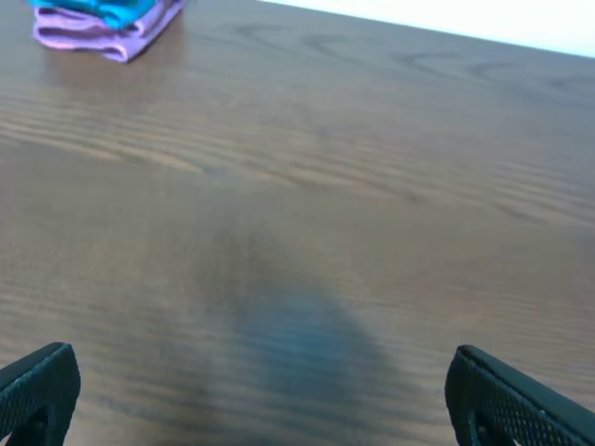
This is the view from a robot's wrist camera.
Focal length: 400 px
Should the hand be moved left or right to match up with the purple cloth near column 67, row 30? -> left
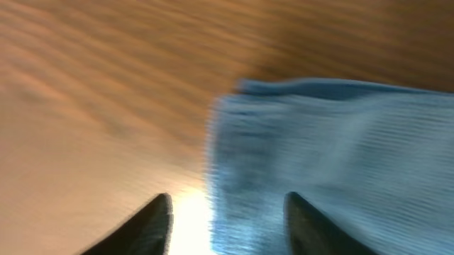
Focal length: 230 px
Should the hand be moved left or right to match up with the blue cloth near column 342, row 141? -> right
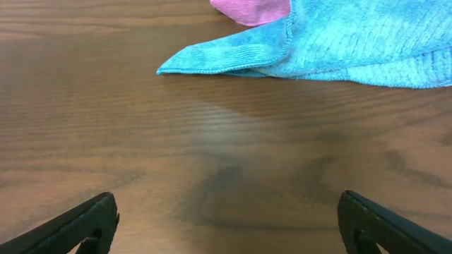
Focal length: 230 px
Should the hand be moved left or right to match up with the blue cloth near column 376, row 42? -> right
